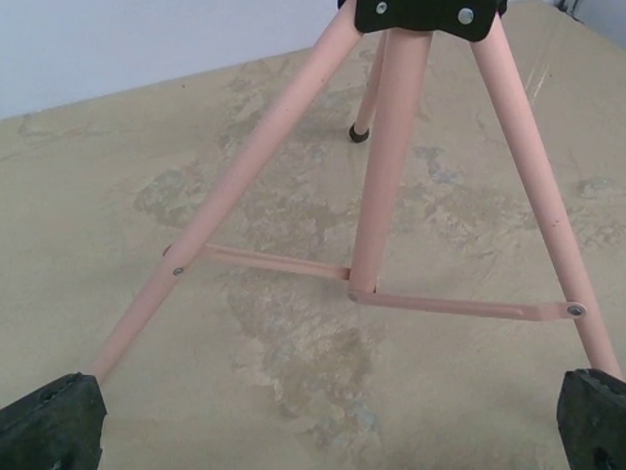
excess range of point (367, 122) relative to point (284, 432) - 5.8 inches
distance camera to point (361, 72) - 23.4 inches
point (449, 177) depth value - 19.1 inches
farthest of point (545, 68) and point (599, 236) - point (545, 68)
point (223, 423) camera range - 13.0 inches
